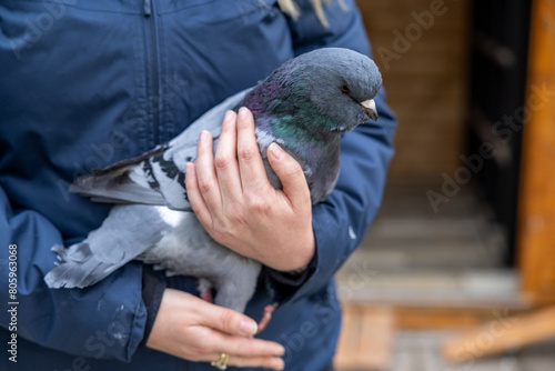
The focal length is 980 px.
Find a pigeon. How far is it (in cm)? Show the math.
Position in the image: (161, 174)
Endpoints: (54, 288), (374, 64)
Size in the image = √((374 − 54)² + (288 − 64)²) = 391 px
Actual size ≈ 36.0 cm
Distance from the camera = focal length × actual size ÷ size in the image = 980 × 36.0 ÷ 391 = 90.2 cm
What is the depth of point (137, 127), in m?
0.920
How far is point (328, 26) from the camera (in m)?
0.977
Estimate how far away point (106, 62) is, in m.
0.893
